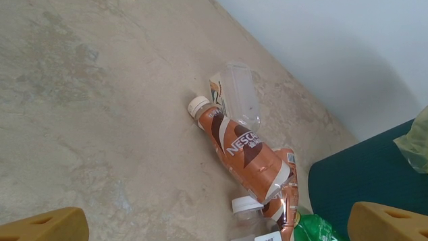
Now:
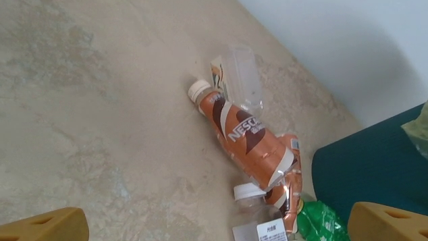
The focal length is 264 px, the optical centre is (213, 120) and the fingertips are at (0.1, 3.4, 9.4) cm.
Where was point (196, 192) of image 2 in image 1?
[195, 205]
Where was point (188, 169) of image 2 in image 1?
[188, 182]
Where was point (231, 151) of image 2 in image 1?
[230, 165]
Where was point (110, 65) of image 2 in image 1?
[114, 82]
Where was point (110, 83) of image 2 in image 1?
[113, 98]
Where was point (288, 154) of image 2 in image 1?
[284, 167]
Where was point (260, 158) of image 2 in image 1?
[258, 172]
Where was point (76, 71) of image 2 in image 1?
[82, 87]
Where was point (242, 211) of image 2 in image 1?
[239, 224]
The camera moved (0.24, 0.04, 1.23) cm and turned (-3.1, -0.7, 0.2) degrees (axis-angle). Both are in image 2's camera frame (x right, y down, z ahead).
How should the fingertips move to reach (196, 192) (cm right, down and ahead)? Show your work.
Same point in image 1: (195, 205)
Lens distortion: small
Corrected for the turn = (195, 205) rotated by (3.1, 0.7, -0.2) degrees = (199, 189)
Shift in x = 199 - 196 = 3 px, too small to triangulate
Estimated depth ~ 31.7 cm
Right of the camera = (x - centre x) * depth / focal length = (196 - 213) * 31.7 / 264 = -2.0 cm
Down from the camera = (y - centre y) * depth / focal length = (192 - 120) * 31.7 / 264 = 8.6 cm
Offset = (right, down, depth) - fingertips = (-2.0, 8.6, 31.7) - (0.1, 3.4, 9.4) = (-2.1, 5.2, 22.3) cm
Between the fingers? no
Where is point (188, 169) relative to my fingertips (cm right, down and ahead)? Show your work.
Same point in image 1: (188, 182)
Lens distortion: small
Corrected for the turn = (188, 182) rotated by (3.1, 0.7, -0.2) degrees = (192, 167)
Shift in x = 192 - 188 = 4 px, too small to triangulate
Estimated depth ~ 32.3 cm
Right of the camera = (x - centre x) * depth / focal length = (188 - 213) * 32.3 / 264 = -3.1 cm
Down from the camera = (y - centre y) * depth / focal length = (169 - 120) * 32.3 / 264 = 6.0 cm
Offset = (right, down, depth) - fingertips = (-3.1, 6.0, 32.3) - (0.1, 3.4, 9.4) = (-3.2, 2.6, 22.9) cm
Between the fingers? no
